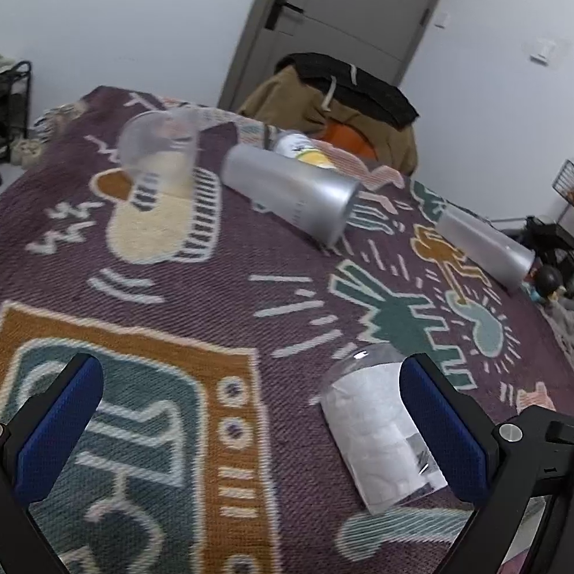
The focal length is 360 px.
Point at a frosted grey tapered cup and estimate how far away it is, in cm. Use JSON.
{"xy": [311, 198], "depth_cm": 35.9}
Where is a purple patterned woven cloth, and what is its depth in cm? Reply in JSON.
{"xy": [205, 474], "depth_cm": 17.1}
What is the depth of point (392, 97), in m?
1.054
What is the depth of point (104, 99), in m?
0.453
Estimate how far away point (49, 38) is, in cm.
132.8
